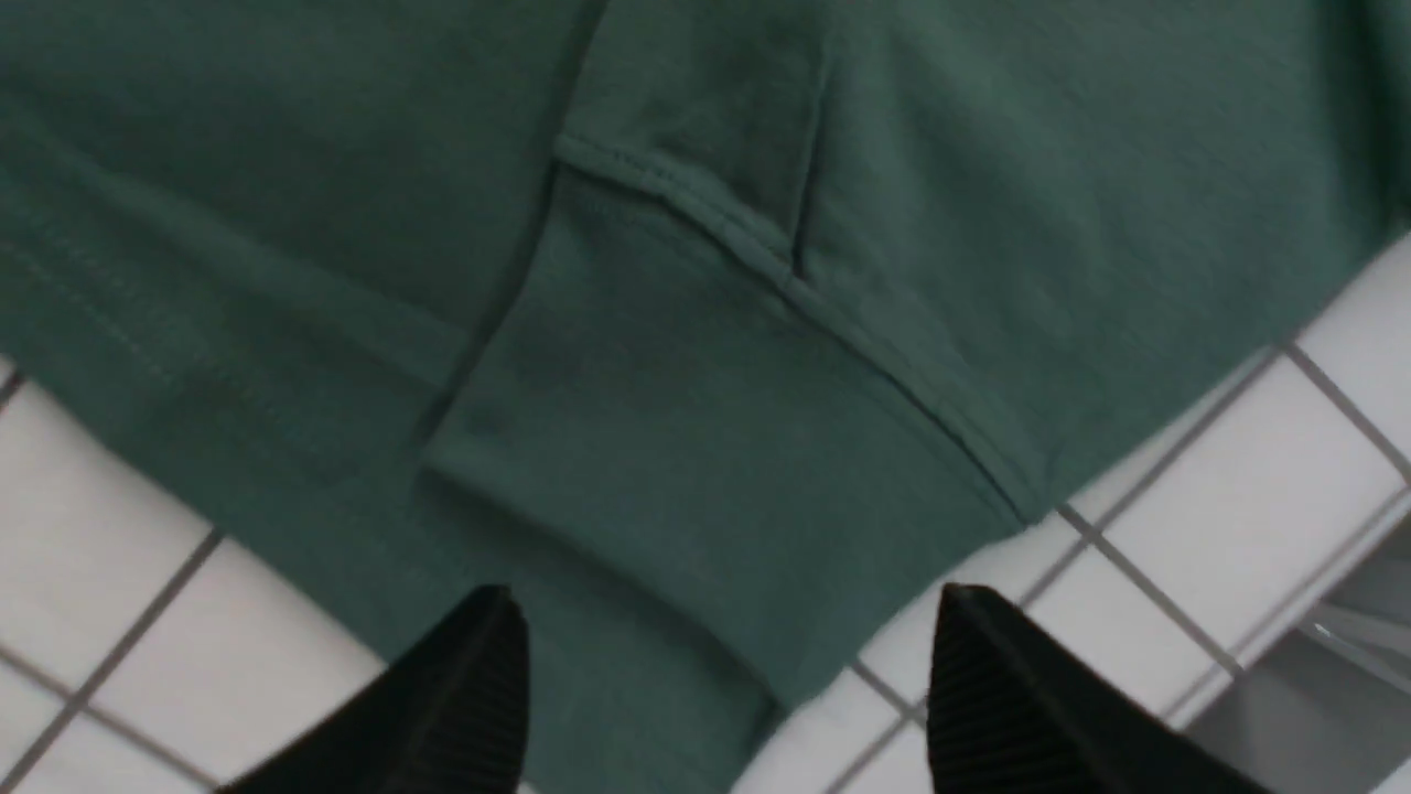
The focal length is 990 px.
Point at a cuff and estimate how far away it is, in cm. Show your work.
Location: (685, 485)
Opposite edges: (511, 309), (927, 585)
Size in pixels = √((927 - 511)² + (585 - 309)²) = 499 px
True size ≈ 9.4 cm
Distance = focal length · true size / size in pixels = 990 · 9.4 / 499 = 18.6 cm
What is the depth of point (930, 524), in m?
0.188
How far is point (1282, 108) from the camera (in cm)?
18.0
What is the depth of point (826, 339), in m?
0.179
